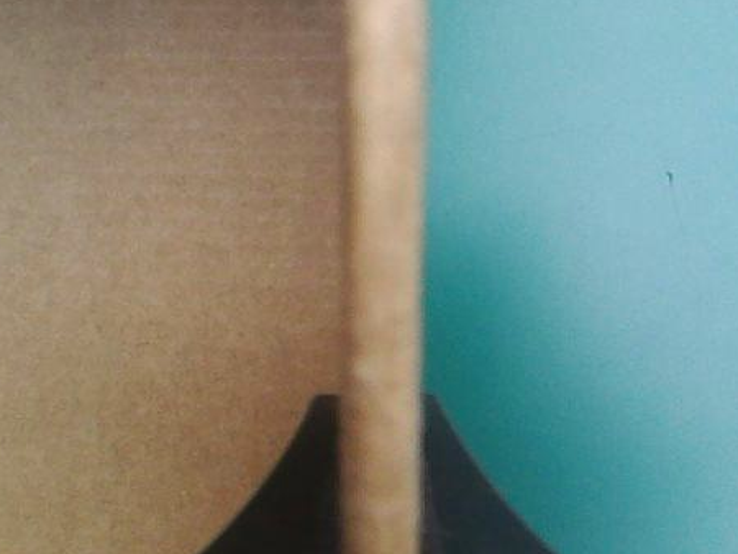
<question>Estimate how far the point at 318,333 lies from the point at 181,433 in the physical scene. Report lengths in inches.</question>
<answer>1.4 inches</answer>
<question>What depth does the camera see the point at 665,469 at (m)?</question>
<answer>0.263 metres</answer>
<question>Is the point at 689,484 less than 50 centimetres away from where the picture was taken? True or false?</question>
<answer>True</answer>
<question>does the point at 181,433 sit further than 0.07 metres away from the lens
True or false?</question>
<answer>True</answer>
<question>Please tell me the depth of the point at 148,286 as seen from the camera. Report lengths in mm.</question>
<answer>159 millimetres</answer>
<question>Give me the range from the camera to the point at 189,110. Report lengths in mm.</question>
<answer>152 millimetres</answer>
